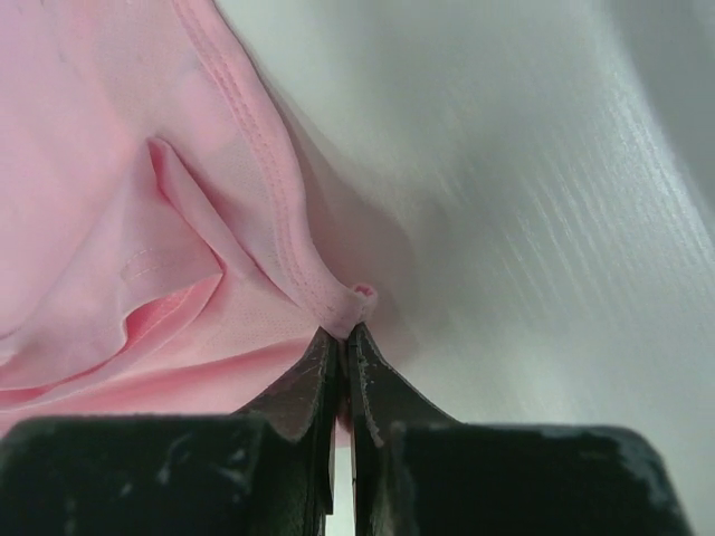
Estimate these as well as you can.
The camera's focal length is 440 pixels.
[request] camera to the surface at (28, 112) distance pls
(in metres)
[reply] Roughly 0.181 m.
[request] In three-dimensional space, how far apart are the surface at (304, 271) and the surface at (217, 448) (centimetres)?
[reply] Just about 11.5 cm.
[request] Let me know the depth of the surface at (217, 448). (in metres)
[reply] I'd say 0.032 m.
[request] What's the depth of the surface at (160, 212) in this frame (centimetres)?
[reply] Its depth is about 15.8 cm.
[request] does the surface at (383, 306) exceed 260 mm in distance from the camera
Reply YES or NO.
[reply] NO
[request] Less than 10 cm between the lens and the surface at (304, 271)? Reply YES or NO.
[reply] NO
